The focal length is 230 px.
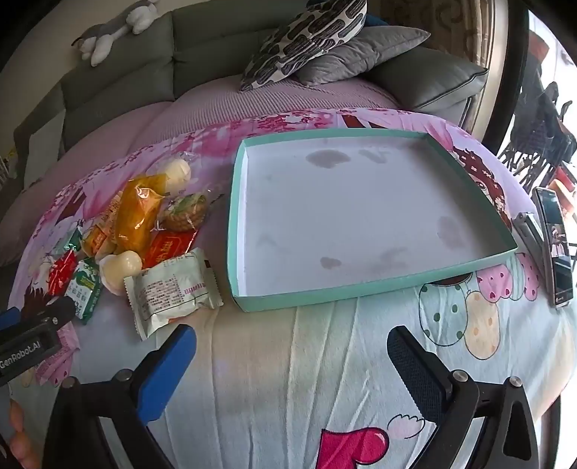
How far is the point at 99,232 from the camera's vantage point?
22.5 centimetres

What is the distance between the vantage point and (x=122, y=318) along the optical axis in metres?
0.18

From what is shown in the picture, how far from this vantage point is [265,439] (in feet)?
0.36

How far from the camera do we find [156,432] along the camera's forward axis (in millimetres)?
110

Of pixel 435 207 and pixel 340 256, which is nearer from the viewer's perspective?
pixel 340 256

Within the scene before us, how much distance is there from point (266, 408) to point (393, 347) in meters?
0.10

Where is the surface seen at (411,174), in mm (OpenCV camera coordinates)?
(163, -84, 270)

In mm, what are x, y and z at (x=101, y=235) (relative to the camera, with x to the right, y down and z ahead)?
(-237, -7, 223)

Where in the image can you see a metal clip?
[527,230]

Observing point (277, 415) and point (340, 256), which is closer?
point (277, 415)

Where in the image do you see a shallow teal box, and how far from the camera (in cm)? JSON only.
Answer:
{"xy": [235, 204], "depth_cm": 22.1}

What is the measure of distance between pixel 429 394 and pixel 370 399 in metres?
0.09

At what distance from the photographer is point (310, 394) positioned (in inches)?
5.16

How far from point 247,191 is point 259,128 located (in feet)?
0.58

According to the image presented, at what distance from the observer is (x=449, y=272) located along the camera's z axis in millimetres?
160

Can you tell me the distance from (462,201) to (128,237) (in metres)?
0.40

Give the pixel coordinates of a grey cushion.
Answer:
(356, 50)

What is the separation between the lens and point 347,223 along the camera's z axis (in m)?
0.22

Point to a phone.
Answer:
[557,249]

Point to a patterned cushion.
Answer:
[308,35]

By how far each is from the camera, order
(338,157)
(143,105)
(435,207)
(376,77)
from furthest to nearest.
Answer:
(143,105), (376,77), (338,157), (435,207)

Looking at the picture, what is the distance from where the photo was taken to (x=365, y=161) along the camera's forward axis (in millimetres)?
290
